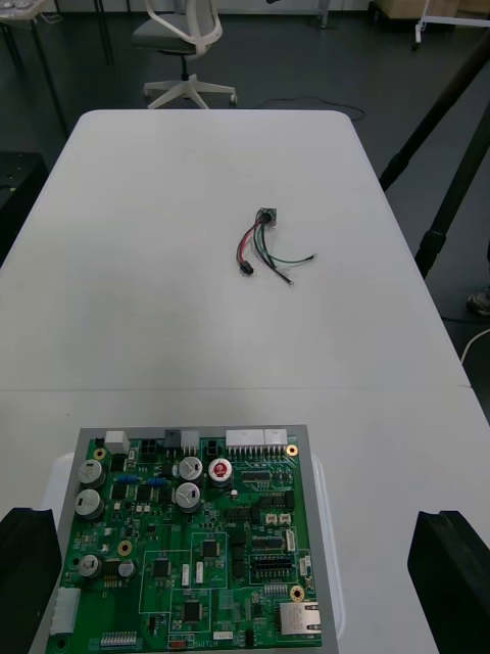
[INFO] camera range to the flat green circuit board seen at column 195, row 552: 28.4 cm
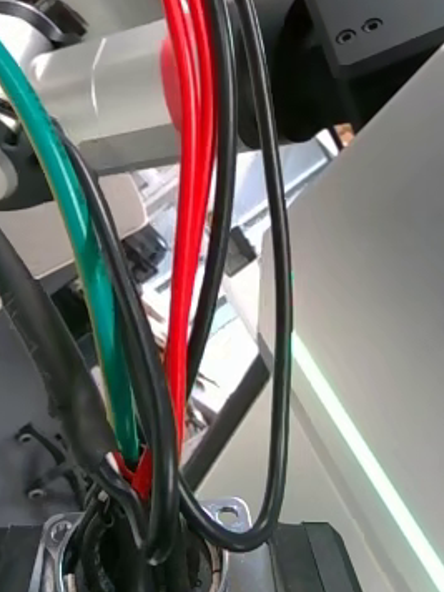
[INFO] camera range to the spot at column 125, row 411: 9.1 cm
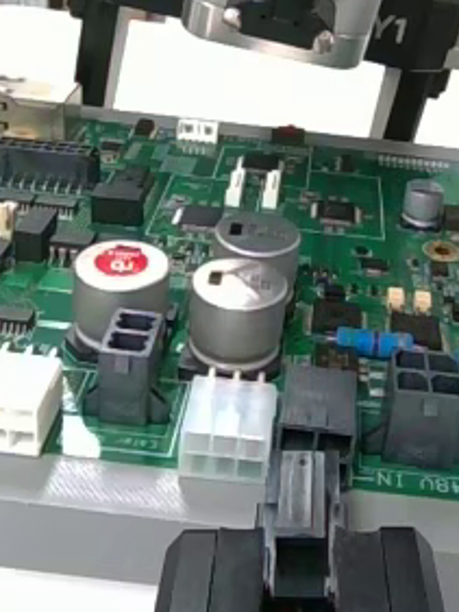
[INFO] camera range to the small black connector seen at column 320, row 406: 14.5 cm
